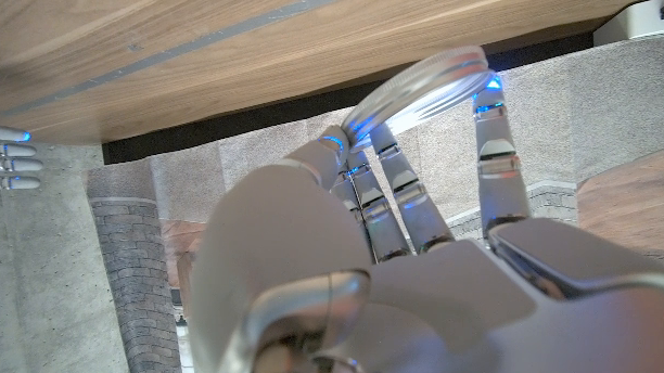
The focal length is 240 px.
(1) What's the depth to point (268, 156)?
Solution: 0.554 meters
(2) What's the depth to point (541, 193)?
Solution: 0.396 meters
(3) What's the depth to point (157, 251)?
Solution: 0.674 meters
(4) What's the depth to point (101, 326)?
Solution: 0.776 meters
(5) What's the depth to point (589, 226)?
Solution: 0.376 meters
(6) What's the depth to point (281, 41)?
Solution: 0.355 meters
